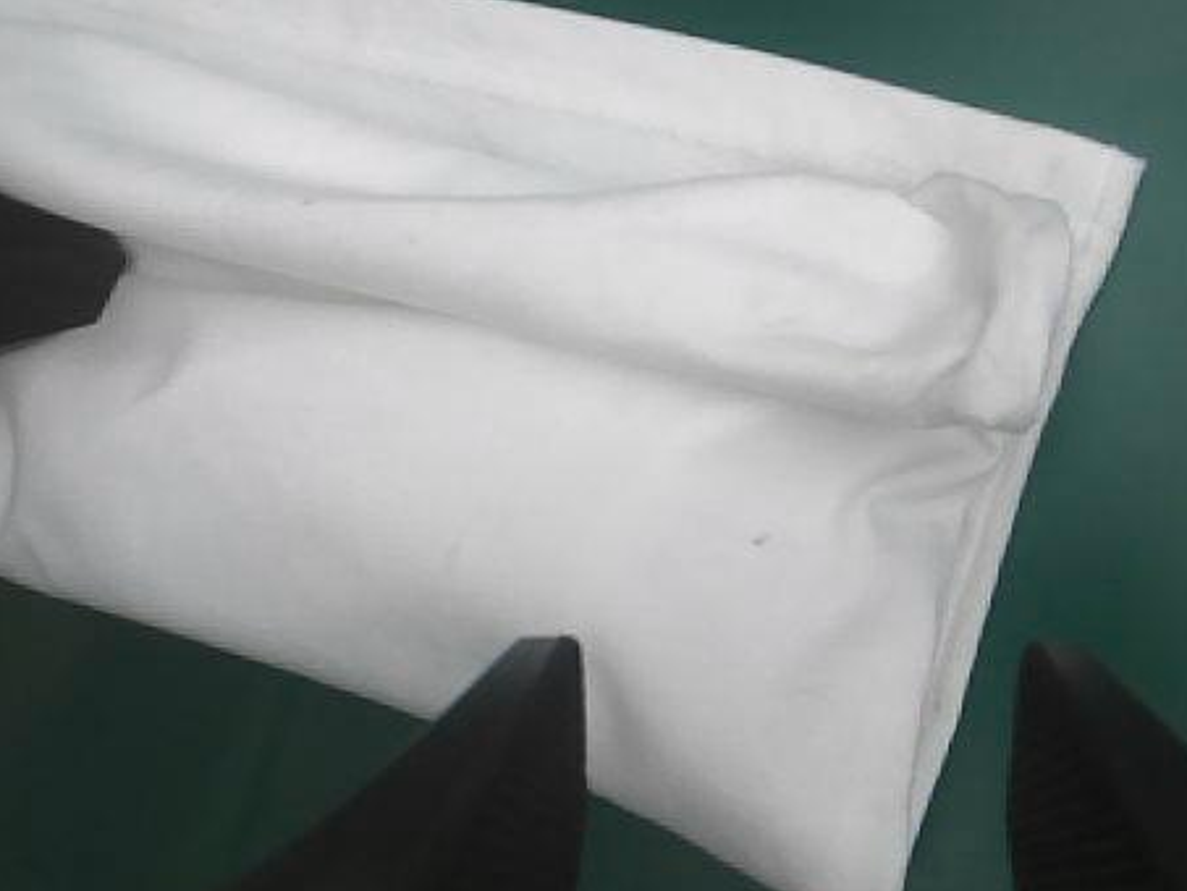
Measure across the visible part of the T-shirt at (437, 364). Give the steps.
Real size ~ 14.7 cm
Opposite edges: (330, 685), (555, 12)
Size in the image = sqrt((555 - 330)**2 + (685 - 12)**2) = 710 px
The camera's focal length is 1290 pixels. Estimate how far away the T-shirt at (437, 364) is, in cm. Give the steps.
Distance = focal length * real size / size in the image = 1290 * 14.7 / 710 = 26.7 cm
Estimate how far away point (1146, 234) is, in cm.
25.0
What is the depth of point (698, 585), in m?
0.230
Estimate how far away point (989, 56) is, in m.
0.259
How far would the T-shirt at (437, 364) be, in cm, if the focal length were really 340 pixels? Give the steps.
Distance = focal length * real size / size in the image = 340 * 14.7 / 710 = 7.0 cm
